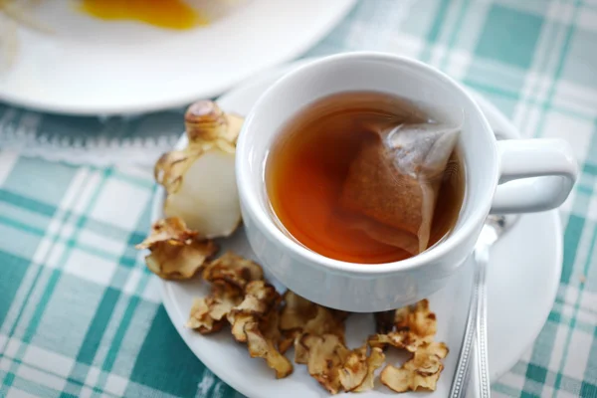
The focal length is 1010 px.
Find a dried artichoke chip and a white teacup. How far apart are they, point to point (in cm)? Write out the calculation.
Dried artichoke chip: pixel (175, 250), depth ≈ 36.4 cm
White teacup: pixel (475, 205), depth ≈ 32.6 cm
Difference across the image ≈ 10.2 cm
Depth difference = 36.4 − 32.6 = 3.8 cm
Total distance = √(difference across the image² + depth difference²) = √(10.2² + 3.8²) = 10.9 cm
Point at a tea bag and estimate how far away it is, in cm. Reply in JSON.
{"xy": [399, 182], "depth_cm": 36.3}
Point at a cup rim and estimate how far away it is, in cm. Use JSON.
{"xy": [342, 265], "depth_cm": 31.4}
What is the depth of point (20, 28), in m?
0.461
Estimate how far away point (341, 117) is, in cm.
38.3
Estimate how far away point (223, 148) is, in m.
0.367
